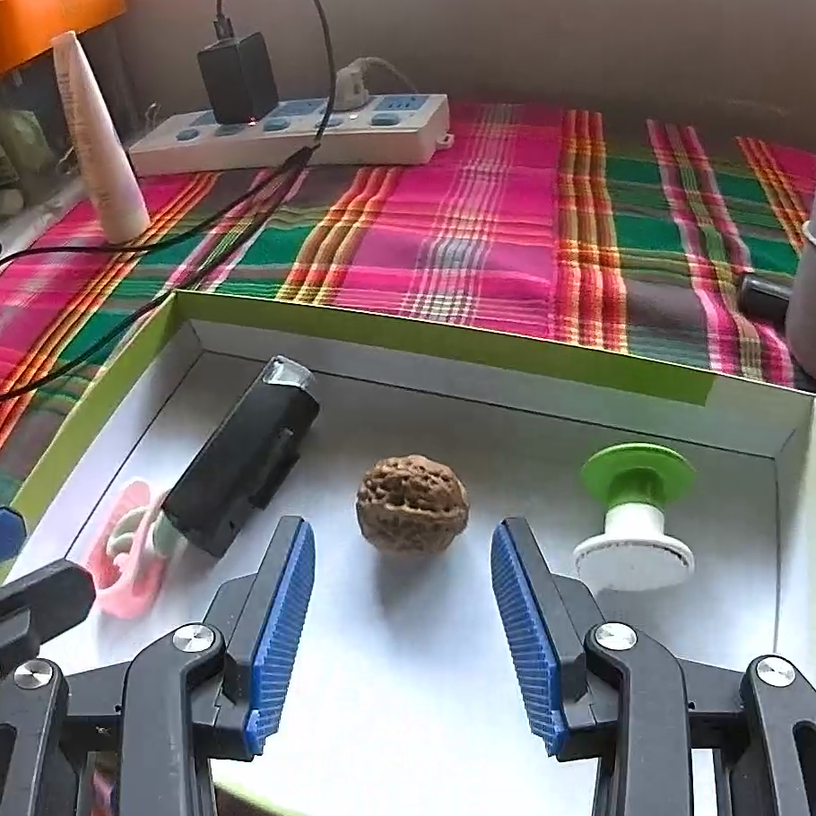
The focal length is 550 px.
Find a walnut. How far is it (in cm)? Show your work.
Pixel: (413, 506)
Endpoints: (355, 505), (468, 505)
Apparent span = 468 - 355 = 113 px
True span ≈ 3.1 cm
Distance from the camera = focal length · true span / apparent span = 550 · 3.1 / 113 = 15.1 cm
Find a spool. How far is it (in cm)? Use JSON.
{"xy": [636, 524], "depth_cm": 12.7}
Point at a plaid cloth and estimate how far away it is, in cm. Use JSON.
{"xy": [492, 223], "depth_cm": 27.7}
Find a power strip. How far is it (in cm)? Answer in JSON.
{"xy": [295, 138], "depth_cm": 34.0}
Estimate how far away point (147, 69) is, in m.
0.47
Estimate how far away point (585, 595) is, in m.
0.09
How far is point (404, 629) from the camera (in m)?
0.15
